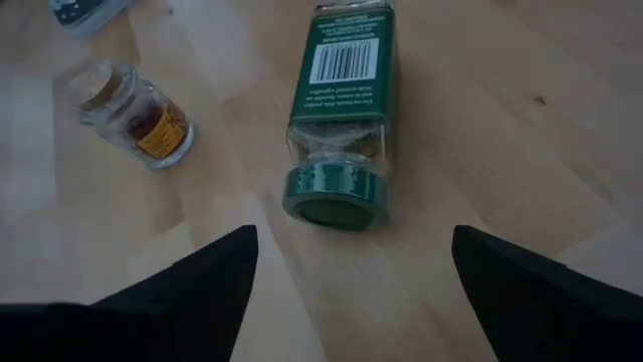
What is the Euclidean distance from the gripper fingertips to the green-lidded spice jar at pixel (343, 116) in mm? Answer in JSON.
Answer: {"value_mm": 47}
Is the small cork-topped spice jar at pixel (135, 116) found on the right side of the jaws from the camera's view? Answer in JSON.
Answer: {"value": false}
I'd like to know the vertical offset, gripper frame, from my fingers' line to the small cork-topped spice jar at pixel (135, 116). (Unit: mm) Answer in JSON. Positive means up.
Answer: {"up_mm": 28}
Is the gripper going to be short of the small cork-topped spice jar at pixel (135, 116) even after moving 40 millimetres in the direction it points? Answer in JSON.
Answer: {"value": true}
